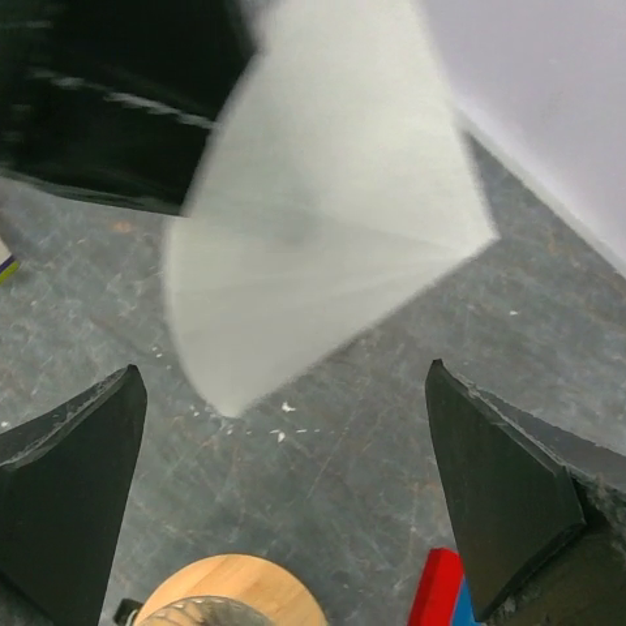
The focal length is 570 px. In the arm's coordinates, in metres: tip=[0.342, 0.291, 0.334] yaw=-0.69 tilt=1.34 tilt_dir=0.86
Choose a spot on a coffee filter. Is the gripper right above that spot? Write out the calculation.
Coffee filter: pixel (327, 196)
Where the gripper would land: (247, 515)
Offset right in the image ≈ 0.009 m
Offset up in the image ≈ 0.045 m
Image right, in the arm's axes = (cos(yaw), sin(yaw)) = (cos(-0.69), sin(-0.69)) = (0.771, -0.637)
Image up, in the arm's axes = (-sin(yaw), cos(yaw)) = (0.637, 0.771)
Move = offset right × image right + offset up × image up = 0.009 × (0.771, -0.637) + 0.045 × (0.637, 0.771) = (0.036, 0.029) m
New position = tip + move = (0.342, 0.291) + (0.036, 0.029) = (0.378, 0.320) m
Distance to move = √(0.036² + 0.029²) = 0.046 m
Lined up (within 0.02 m)? 0.046 ≥ 0.02, so no
